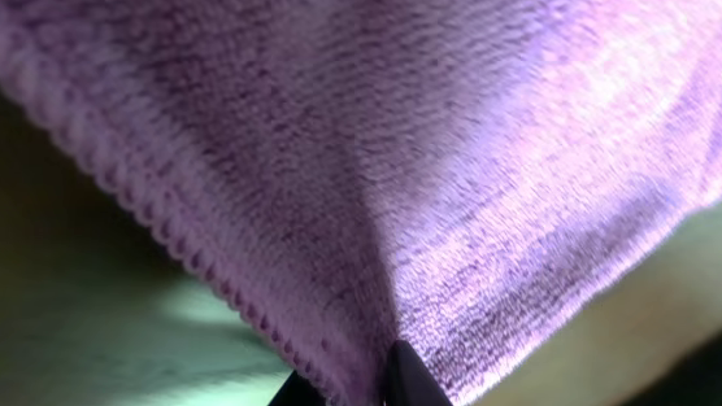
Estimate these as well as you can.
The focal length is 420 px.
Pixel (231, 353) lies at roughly 8.5cm from the camera.
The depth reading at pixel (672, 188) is 14.4cm.
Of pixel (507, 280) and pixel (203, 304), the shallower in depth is pixel (203, 304).
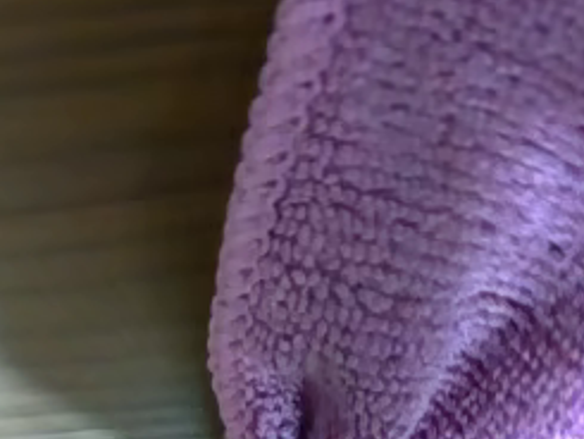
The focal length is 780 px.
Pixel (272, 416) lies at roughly 8.5cm from the camera.
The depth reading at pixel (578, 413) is 8.8cm.
